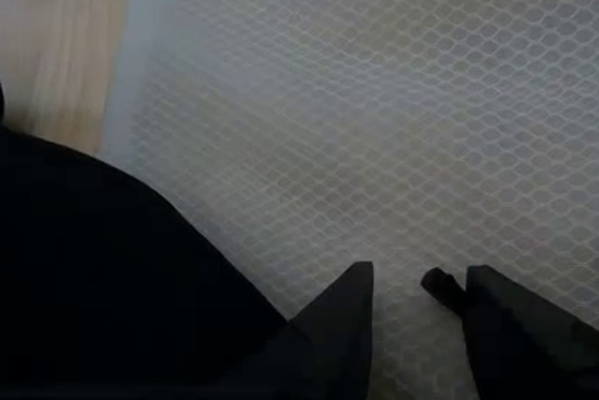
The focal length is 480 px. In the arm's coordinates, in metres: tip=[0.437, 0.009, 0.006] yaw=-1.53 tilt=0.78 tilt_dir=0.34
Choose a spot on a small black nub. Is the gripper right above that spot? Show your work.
Small black nub: pixel (441, 284)
Going straight down, the gripper lands at: (410, 286)
Error right in the picture ≈ 0.007 m
Error up in the picture ≈ 0.000 m
Picture right, in the arm's axes = (cos(yaw), sin(yaw)) = (cos(-1.53), sin(-1.53)) = (0.041, -0.999)
Picture up, in the arm's axes = (-sin(yaw), cos(yaw)) = (0.999, 0.041)
Move = error right × picture right + error up × picture up = 0.007 × (0.041, -0.999) + 0.000 × (0.999, 0.041) = (0.000, -0.007) m
New position = tip + move = (0.437, 0.009) + (0.000, -0.007) = (0.437, 0.002) m
Length of the move = √(0.000² + (-0.007)²) = 0.007 m
Lined up (within 0.02 m)? 0.007 < 0.02, so yes
